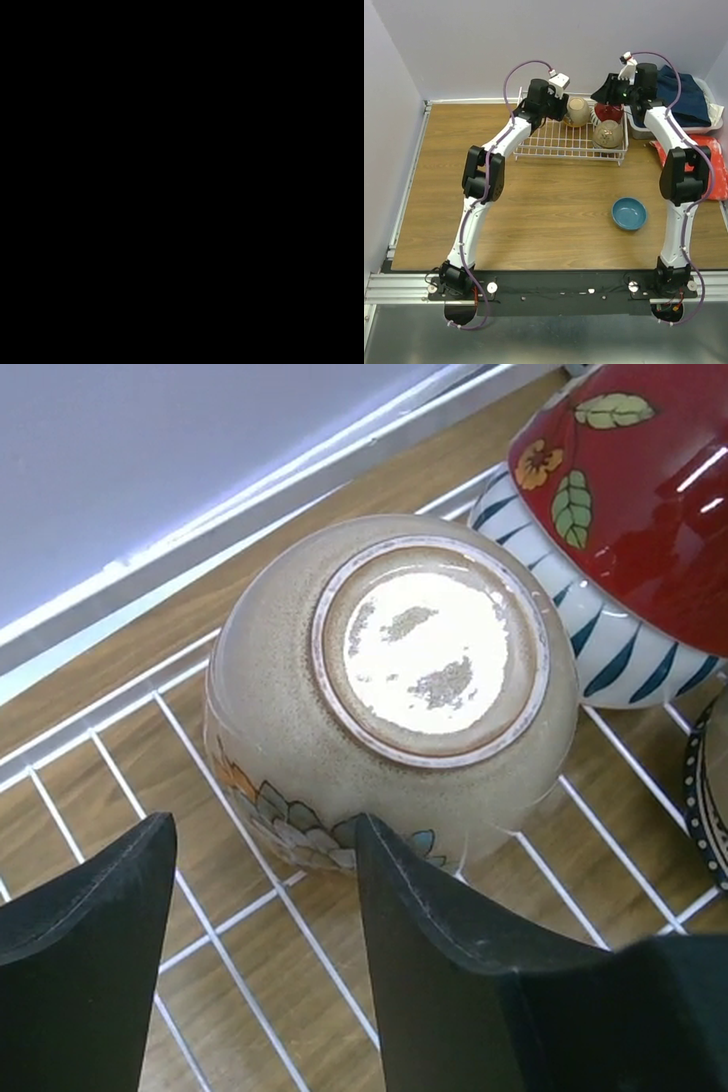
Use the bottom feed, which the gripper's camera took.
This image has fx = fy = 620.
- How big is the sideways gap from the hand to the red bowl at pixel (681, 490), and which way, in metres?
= 0.116 right
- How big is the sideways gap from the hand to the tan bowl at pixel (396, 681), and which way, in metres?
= 0.031 right
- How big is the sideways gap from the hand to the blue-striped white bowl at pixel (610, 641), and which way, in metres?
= 0.108 right
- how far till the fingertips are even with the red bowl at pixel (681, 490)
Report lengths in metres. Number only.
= 0.084
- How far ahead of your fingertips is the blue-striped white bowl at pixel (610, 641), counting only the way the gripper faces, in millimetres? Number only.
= 70
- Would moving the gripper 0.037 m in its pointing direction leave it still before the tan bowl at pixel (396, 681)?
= no
